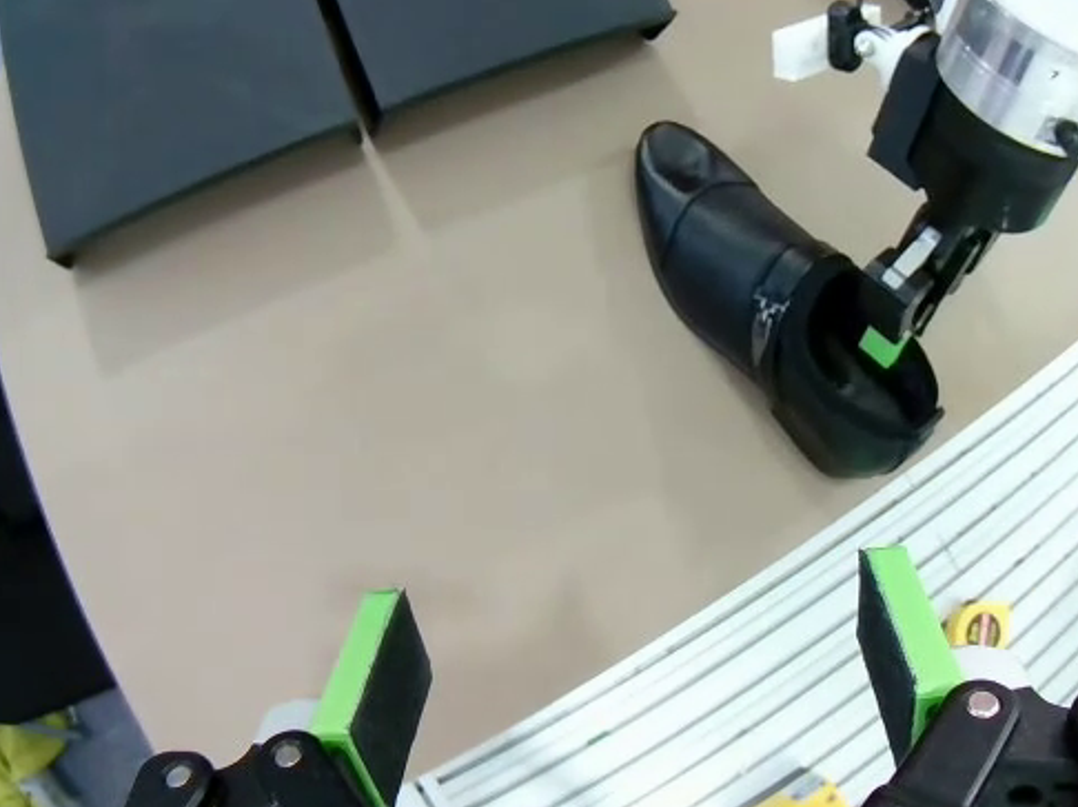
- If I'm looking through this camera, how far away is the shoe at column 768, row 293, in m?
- 0.459 m
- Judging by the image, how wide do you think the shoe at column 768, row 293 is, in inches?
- 3.7 in
